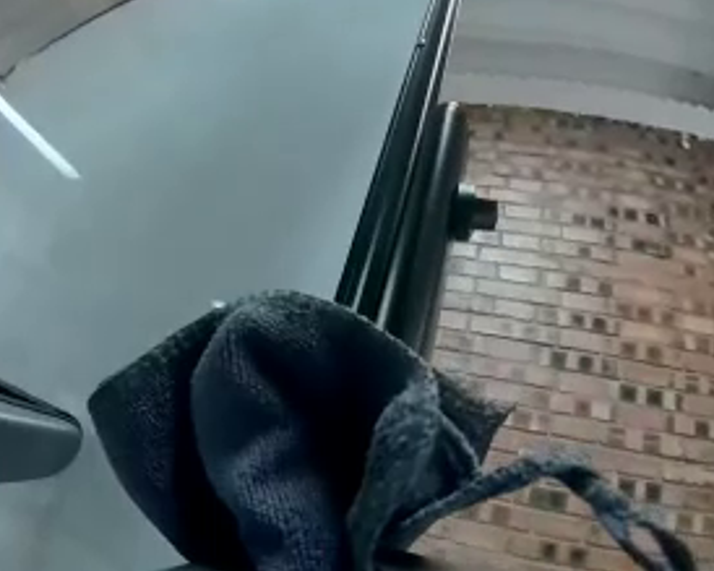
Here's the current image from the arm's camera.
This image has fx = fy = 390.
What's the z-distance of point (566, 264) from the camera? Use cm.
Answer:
Roughly 102.1 centimeters
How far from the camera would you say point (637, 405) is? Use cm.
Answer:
Roughly 79.6 centimeters
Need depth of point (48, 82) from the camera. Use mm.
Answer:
Roughly 567 millimeters
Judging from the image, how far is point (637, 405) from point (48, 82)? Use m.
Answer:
Roughly 1.371 meters
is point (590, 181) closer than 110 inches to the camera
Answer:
Yes
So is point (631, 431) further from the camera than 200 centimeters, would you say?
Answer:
No
